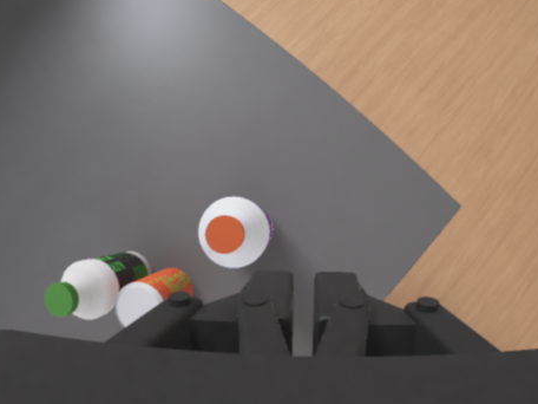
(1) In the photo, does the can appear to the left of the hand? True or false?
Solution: true
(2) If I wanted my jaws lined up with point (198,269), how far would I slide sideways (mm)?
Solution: 133 millimetres to the left, roughly.
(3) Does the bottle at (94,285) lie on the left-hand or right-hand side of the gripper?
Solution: Hmm, left.
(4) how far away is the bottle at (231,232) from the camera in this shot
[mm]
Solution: Roughly 324 millimetres from the viewpoint.
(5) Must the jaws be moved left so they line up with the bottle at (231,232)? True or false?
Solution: true
